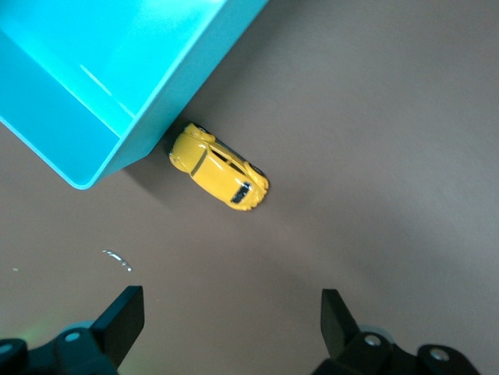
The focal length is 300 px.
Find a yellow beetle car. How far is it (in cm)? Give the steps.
Pixel: (219, 169)
Edge pixels: (177, 138), (260, 200)
Size in the image = sqrt((260 - 177)^2 + (200 - 138)^2) = 104 px
Real size ≈ 10.6 cm
Depth = focal length * real size / size in the image = 300 * 10.6 / 104 = 30.6 cm
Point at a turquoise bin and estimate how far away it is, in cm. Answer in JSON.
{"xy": [99, 74], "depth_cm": 31.9}
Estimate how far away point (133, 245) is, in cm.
36.7
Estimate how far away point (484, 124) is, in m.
0.275
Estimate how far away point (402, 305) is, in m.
0.333
